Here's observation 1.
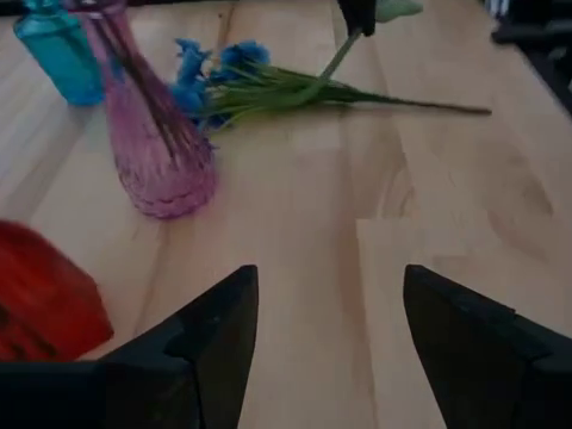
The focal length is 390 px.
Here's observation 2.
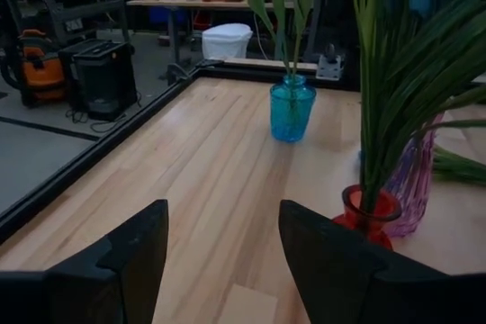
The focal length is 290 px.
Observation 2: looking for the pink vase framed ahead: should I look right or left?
right
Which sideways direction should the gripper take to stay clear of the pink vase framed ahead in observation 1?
right
